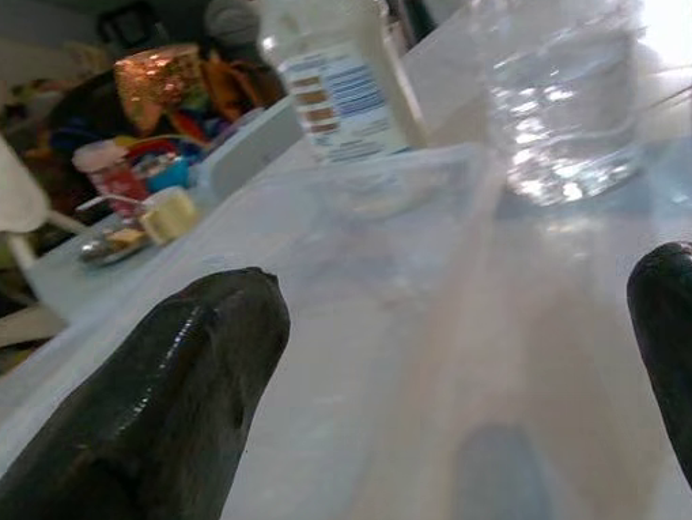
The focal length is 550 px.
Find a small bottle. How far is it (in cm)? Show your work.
Location: (325, 56)
Endpoints: (265, 58), (387, 20)
Span in pixels = √((387 - 265)² + (58 - 20)²) = 128 px
True span ≈ 5.7 cm
Depth = focal length × true span / span in pixels = 550 × 5.7 / 128 = 24.5 cm
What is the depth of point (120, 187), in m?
1.178
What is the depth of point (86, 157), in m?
1.138
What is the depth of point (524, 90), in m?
0.209
